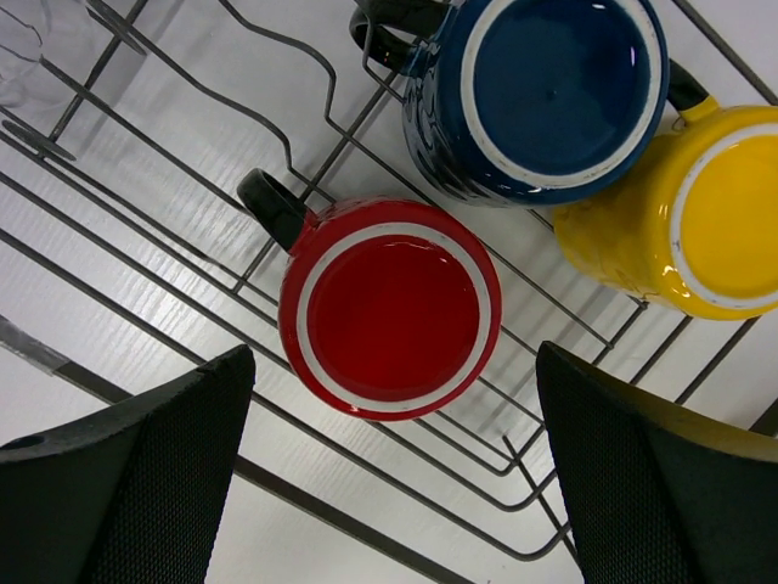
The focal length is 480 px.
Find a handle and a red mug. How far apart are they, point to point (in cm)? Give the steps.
Handle: at (689, 97), depth ≈ 17.8 cm
Red mug: at (390, 304), depth ≈ 16.8 cm
Difference across the image ≈ 13.7 cm
Depth difference = 17.8 - 16.8 = 1.0 cm
Distance = sqrt(difference across the image^2 + depth difference^2) = sqrt(13.7^2 + 1.0^2) = 13.7 cm
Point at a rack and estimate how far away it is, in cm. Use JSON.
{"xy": [41, 149], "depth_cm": 23.6}
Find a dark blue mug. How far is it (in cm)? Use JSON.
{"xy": [536, 97], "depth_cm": 16.0}
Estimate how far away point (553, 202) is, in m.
0.171
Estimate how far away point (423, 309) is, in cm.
17.0
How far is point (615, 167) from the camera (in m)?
0.166
